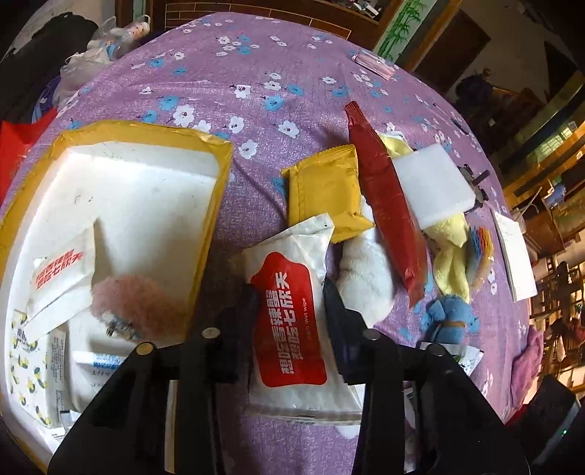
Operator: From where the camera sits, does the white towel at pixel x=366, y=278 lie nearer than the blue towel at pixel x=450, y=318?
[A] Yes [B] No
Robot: A
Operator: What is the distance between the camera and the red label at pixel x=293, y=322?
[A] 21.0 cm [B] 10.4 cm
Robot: B
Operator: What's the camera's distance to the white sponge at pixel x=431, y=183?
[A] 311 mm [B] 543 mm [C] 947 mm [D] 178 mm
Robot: D
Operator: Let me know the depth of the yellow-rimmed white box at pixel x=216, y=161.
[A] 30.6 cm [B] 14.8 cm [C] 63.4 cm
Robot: B
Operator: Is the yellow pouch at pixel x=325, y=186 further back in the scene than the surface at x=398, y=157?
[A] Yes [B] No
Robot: B
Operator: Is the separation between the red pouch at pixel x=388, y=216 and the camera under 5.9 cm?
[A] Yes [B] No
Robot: B
